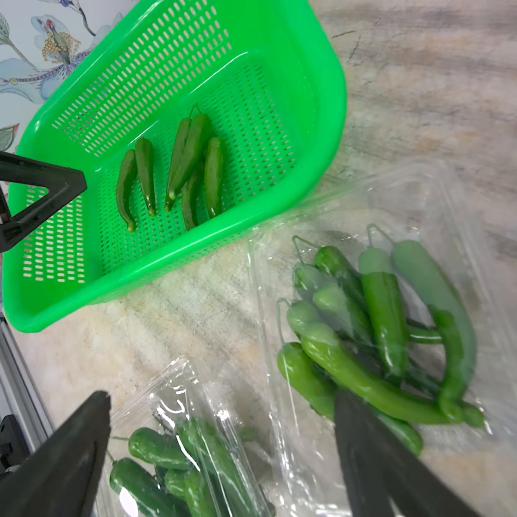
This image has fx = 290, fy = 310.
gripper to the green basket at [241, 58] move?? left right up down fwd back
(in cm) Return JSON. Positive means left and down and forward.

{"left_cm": -1.9, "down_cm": -12.0, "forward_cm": 32.2}

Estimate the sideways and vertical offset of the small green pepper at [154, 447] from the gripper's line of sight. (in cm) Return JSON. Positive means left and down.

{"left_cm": 5.2, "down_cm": 14.1}

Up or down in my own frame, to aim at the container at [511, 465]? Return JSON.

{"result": "down"}

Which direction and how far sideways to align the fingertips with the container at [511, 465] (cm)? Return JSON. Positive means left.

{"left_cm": -16.5}

